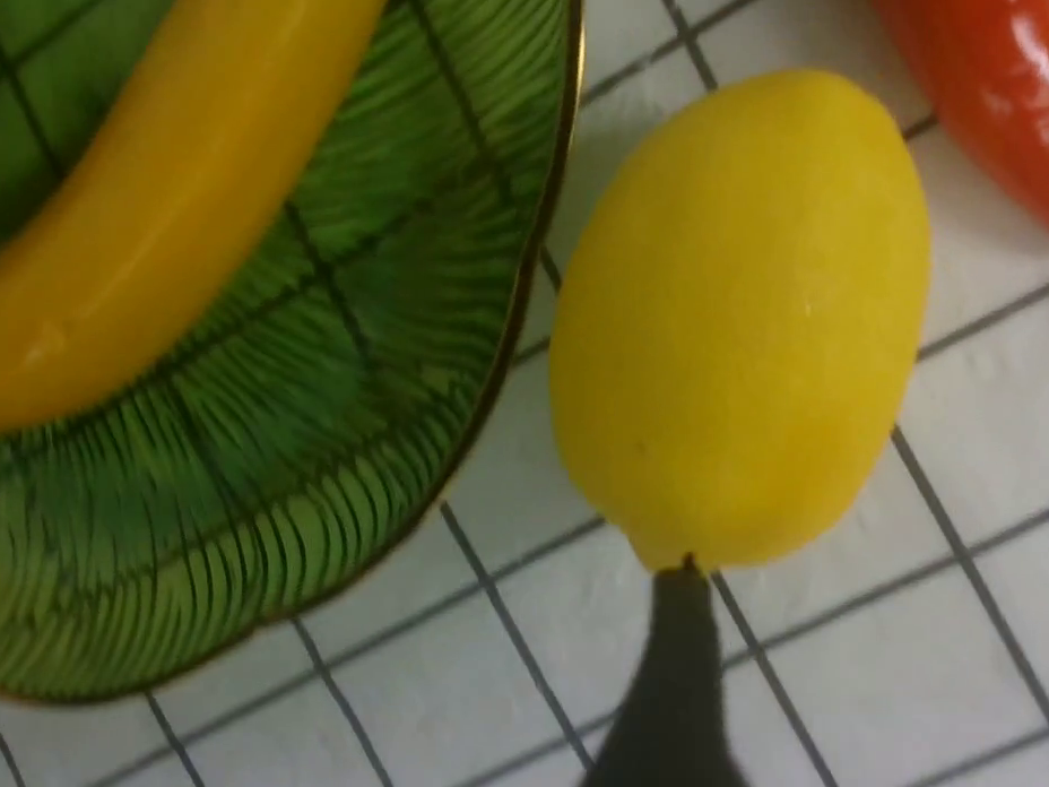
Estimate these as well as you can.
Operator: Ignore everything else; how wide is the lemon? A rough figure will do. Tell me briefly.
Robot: The real-world width of the lemon is close to 63 mm.
